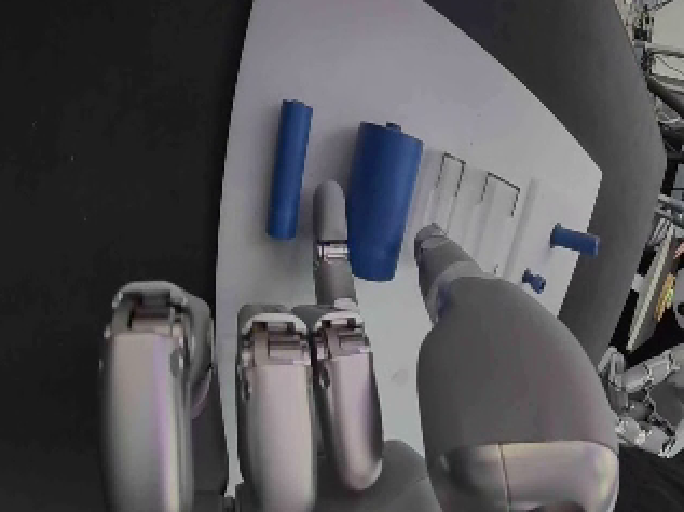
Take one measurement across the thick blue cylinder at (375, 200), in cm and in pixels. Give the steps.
True span: about 2.9 cm
Edge pixels: (348, 195), (409, 207)
Apparent span = sqrt((409 - 348)^2 + (207 - 195)^2) = 62 px
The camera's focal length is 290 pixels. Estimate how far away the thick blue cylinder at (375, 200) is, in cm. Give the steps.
Distance = focal length * true span / apparent span = 290 * 2.9 / 62 = 13.6 cm
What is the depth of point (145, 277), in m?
0.119
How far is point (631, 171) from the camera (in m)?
0.361
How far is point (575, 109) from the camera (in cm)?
23.7
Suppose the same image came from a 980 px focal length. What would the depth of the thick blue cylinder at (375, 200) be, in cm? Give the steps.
Distance = focal length * true span / apparent span = 980 * 2.9 / 62 = 45.8 cm
